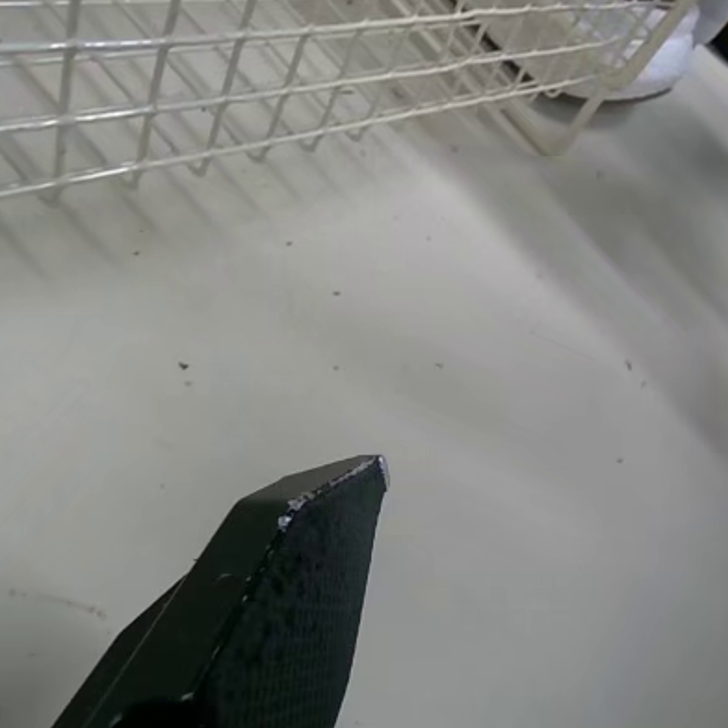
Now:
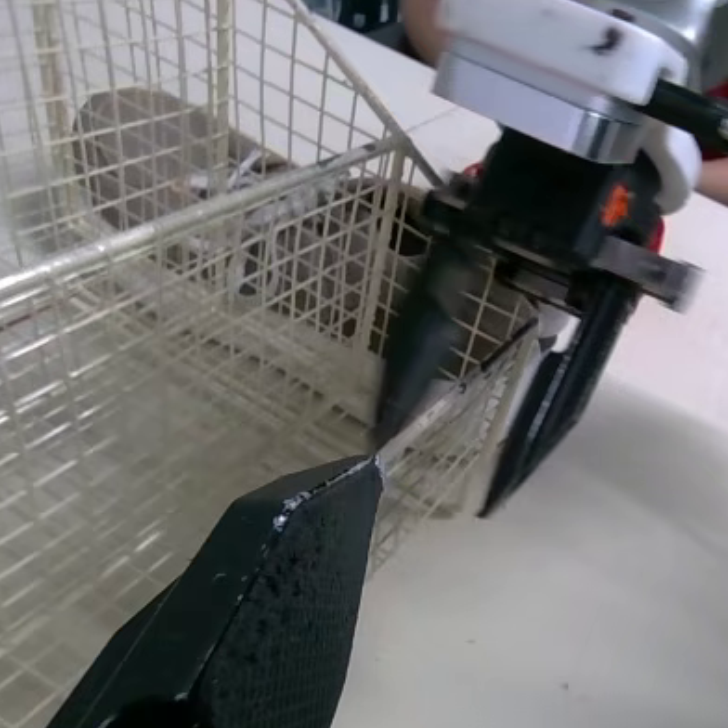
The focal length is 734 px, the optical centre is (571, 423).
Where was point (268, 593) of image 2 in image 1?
on the gripper
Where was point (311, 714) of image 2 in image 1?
on the gripper
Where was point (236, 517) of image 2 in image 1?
on the gripper
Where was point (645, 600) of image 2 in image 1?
out of view
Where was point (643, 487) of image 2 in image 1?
out of view
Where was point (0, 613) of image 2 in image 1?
out of view
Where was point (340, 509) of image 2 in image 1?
on the gripper
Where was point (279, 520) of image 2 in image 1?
on the gripper
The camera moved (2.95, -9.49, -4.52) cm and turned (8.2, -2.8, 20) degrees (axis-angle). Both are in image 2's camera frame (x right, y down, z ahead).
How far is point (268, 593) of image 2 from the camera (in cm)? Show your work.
Same point in image 1: it moves with the camera, so can't triangulate
Estimated depth ~ 6.6 cm
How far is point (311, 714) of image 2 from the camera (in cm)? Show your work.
Same point in image 1: it moves with the camera, so can't triangulate
Estimated depth ~ 7.4 cm
